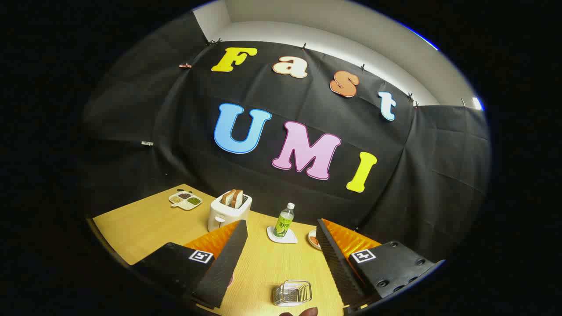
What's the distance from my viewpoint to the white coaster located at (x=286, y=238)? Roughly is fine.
around 0.58 m

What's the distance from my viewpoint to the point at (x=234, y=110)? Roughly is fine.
around 0.78 m

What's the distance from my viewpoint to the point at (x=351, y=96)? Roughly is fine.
around 0.81 m

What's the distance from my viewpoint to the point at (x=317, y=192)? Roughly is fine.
around 0.86 m

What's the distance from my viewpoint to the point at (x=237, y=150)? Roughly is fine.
around 0.81 m

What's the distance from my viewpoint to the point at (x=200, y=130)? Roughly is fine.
around 0.78 m

